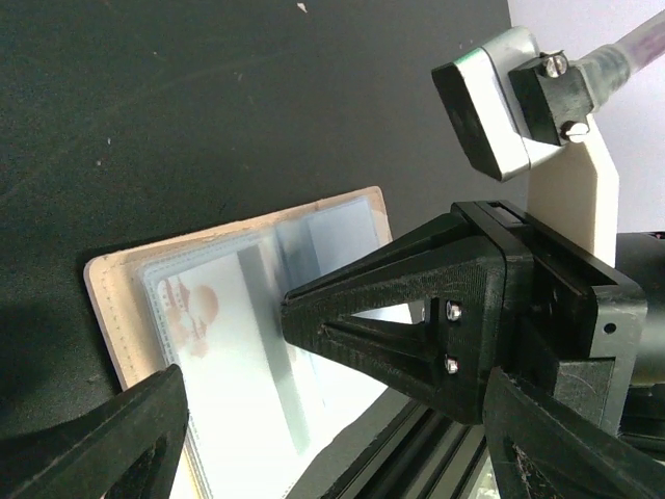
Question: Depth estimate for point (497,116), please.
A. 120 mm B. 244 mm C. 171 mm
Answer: A

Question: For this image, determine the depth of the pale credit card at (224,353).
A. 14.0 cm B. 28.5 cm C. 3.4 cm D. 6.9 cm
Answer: A

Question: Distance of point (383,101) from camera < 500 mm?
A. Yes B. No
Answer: A

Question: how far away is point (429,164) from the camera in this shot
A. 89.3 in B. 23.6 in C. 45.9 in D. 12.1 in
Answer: D

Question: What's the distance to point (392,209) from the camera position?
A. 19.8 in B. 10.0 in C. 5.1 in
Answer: B

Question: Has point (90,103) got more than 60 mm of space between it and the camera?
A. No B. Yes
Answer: B

